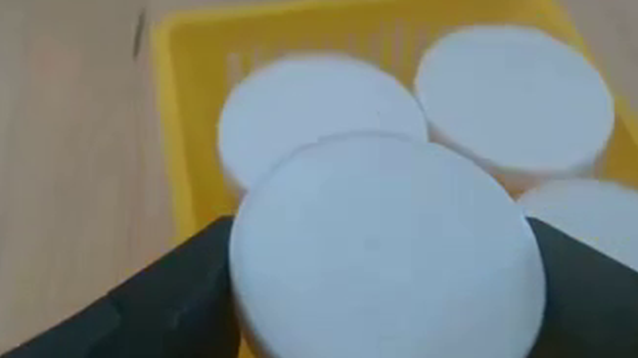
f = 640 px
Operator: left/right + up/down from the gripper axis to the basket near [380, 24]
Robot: Right: 8 millimeters, up: 24 millimeters.
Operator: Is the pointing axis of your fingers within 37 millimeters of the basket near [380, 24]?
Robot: Yep.
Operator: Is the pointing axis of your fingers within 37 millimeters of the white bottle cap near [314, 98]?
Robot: Yep.
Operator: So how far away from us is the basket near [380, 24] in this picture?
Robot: Approximately 183 millimeters.
